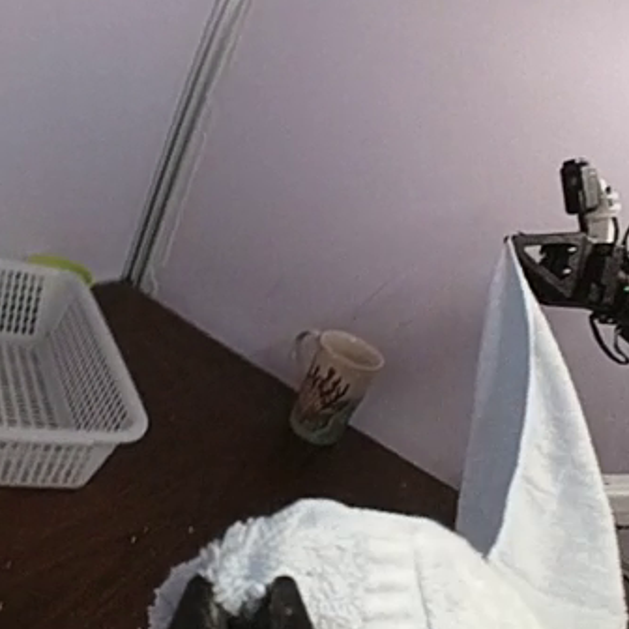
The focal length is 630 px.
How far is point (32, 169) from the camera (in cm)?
86.8
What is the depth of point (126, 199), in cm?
107.7
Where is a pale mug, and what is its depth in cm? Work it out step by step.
Position in the image: (334, 384)
Endpoints: (330, 444), (341, 332)
Size in the image = sqrt((341 - 330)^2 + (444 - 332)^2) = 113 px
Physical size ≈ 15.6 cm
Depth = focal length * physical size / size in the image = 630 * 15.6 / 113 = 87.0 cm
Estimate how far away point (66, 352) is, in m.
0.751
